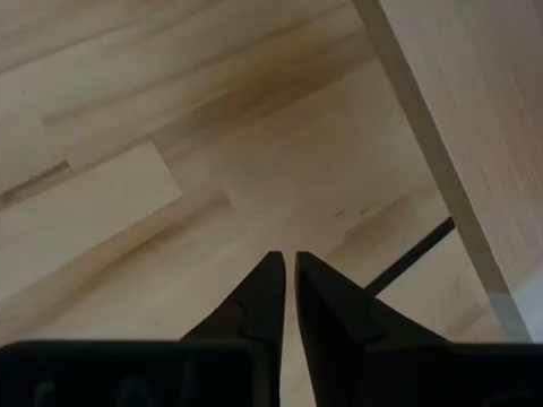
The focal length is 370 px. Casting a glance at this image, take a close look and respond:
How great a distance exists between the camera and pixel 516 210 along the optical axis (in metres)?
0.149

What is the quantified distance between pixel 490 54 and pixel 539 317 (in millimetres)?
108

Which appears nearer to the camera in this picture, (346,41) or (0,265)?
(0,265)

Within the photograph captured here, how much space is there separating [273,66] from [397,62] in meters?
0.154

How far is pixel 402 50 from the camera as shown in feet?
0.431

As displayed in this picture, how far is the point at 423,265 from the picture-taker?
0.323 meters

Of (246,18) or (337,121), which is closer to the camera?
(246,18)

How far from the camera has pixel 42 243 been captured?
211 millimetres

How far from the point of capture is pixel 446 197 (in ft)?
0.487

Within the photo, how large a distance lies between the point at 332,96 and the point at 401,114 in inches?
2.72

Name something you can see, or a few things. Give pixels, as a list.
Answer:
- table [287, 271]

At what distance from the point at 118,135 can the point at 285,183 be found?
120 millimetres

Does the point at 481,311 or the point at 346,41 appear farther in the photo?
the point at 481,311

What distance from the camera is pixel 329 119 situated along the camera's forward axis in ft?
0.954

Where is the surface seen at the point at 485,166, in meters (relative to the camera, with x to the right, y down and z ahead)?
(0.083, -0.014, 0.144)

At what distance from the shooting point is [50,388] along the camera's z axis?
0.115ft

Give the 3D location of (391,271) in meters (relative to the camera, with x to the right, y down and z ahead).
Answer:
(0.100, 0.057, 0.308)

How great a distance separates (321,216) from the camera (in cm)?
28.5
